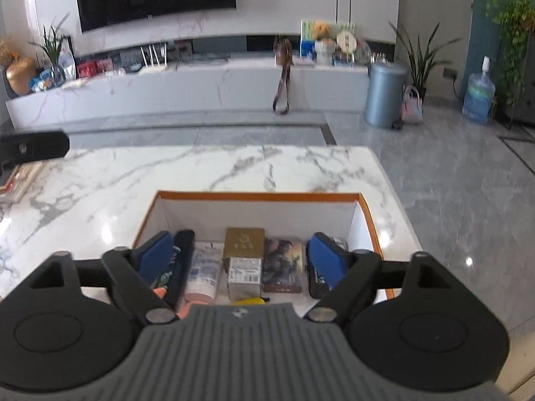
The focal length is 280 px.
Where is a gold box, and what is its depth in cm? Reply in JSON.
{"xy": [244, 242], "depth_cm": 39.1}
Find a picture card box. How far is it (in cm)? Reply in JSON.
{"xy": [283, 264], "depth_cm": 38.0}
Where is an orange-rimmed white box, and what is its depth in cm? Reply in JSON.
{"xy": [262, 196], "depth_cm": 37.6}
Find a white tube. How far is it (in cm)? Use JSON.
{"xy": [205, 270], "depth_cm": 37.6}
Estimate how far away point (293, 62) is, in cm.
173.7
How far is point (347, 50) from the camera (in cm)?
168.7
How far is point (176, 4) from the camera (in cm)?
158.8
